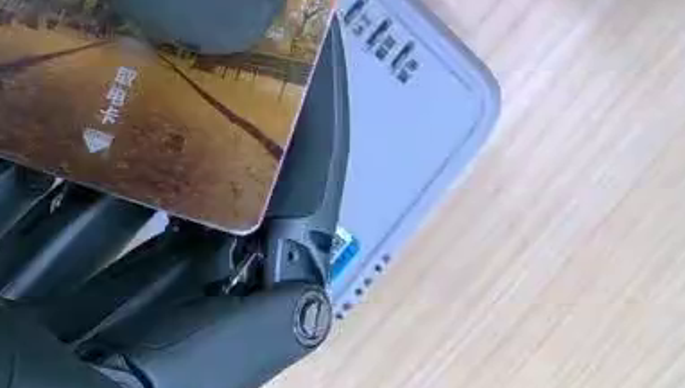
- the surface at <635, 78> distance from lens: 23.7 centimeters.
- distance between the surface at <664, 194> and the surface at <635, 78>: 3.9 centimeters.
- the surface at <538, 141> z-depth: 23.0 centimeters.
